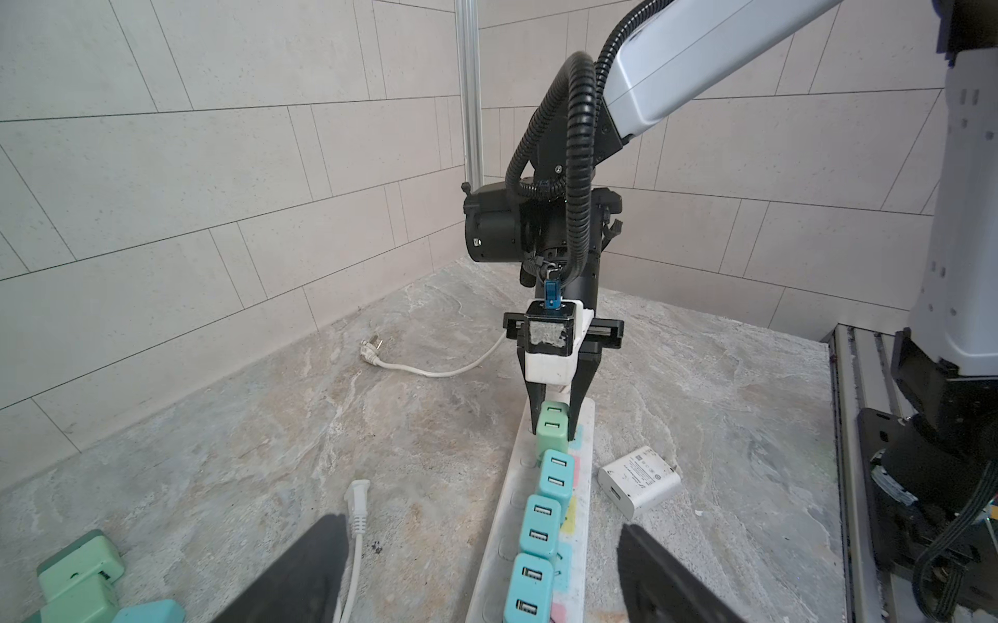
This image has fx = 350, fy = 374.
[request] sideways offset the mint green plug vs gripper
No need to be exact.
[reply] It's 6 cm to the right.
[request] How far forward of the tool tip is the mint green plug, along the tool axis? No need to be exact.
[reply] Looks like 17 cm.
